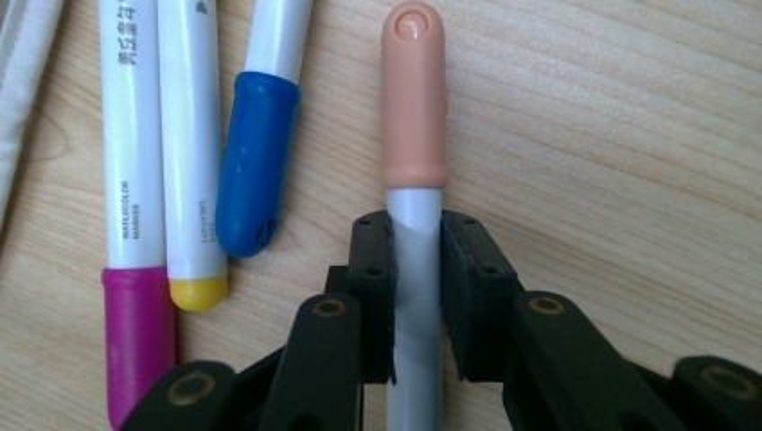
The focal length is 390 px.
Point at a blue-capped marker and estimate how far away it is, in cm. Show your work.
Location: (265, 103)
Endpoints: (231, 122), (291, 131)
Size in pixels = sqrt((291 - 231)**2 + (131 - 122)**2) = 61 px
Physical size ~ 1.5 cm
Depth = focal length * physical size / size in pixels = 390 * 1.5 / 61 = 9.6 cm
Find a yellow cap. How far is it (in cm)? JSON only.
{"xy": [196, 293], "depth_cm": 10.3}
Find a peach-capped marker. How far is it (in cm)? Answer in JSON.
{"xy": [414, 88], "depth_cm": 8.1}
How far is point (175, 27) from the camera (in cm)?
10.0
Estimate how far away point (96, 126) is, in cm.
11.6
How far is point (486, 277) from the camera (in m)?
0.07
